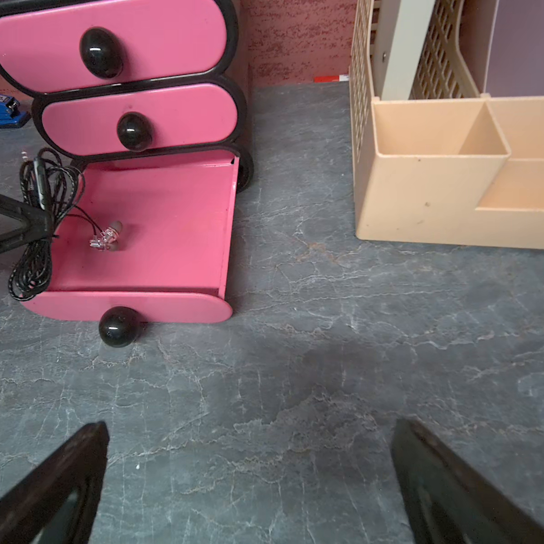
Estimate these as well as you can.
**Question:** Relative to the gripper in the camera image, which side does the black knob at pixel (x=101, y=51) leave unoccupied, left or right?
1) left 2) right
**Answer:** 2) right

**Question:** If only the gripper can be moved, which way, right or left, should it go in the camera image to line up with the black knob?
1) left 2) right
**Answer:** 1) left

